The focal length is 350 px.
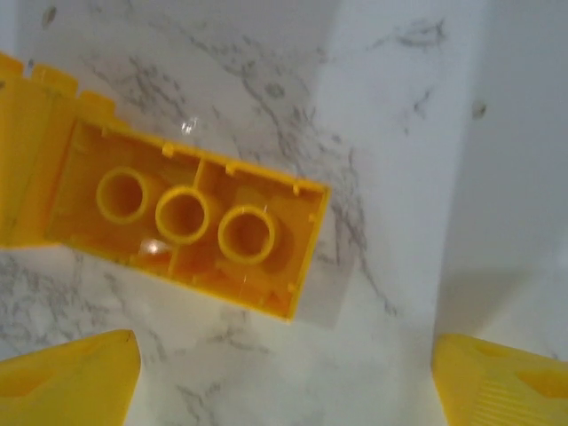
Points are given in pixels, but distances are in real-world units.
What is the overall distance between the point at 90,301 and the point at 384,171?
0.316 feet

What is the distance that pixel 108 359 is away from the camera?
0.261 feet

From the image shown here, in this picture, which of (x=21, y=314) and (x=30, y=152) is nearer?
(x=30, y=152)

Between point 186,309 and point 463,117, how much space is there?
96mm

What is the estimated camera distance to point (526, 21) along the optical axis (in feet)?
0.31

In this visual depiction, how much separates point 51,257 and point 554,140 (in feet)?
0.49

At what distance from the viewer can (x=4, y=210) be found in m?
0.08

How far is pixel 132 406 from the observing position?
0.342 feet

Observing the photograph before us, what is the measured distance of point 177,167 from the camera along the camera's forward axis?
0.316 ft

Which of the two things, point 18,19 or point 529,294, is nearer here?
point 529,294

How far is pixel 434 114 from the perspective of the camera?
0.317 ft

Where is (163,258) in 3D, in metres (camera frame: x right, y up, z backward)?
(-0.030, -0.011, -0.086)

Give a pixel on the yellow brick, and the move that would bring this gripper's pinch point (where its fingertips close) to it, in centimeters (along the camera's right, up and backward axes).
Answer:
[187, 222], offset (-2.5, 3.4, 0.3)

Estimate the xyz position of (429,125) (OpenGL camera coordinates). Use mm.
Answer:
(41, 25, -97)

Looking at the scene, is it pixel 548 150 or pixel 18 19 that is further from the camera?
pixel 18 19

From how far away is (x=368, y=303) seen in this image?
97mm

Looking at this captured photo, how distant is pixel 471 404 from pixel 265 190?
69mm

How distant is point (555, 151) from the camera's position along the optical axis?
9.3 centimetres
